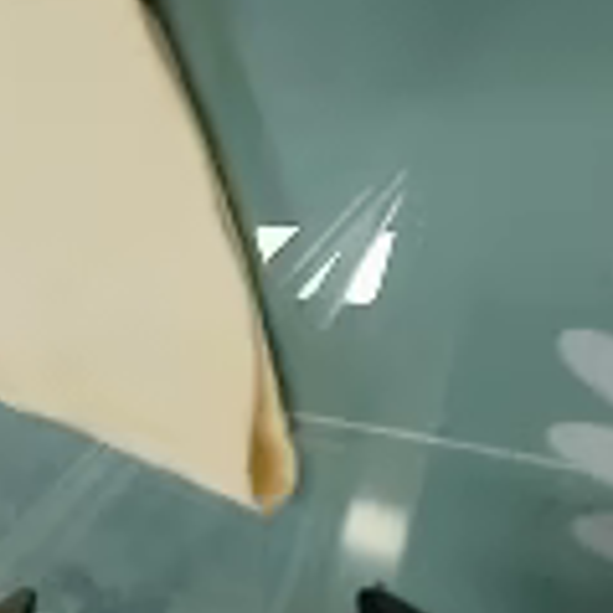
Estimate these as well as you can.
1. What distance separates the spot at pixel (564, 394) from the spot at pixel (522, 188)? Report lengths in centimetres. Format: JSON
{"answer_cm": 3.9}
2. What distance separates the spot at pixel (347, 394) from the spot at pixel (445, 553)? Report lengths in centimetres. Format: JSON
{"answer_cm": 4.3}
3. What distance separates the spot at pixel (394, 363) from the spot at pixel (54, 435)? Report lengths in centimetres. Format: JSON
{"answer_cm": 12.0}
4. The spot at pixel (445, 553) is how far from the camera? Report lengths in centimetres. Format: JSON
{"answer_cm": 24.7}
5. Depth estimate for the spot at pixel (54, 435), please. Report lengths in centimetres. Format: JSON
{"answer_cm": 30.6}
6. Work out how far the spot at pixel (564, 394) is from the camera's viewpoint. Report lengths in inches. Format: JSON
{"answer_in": 8.1}
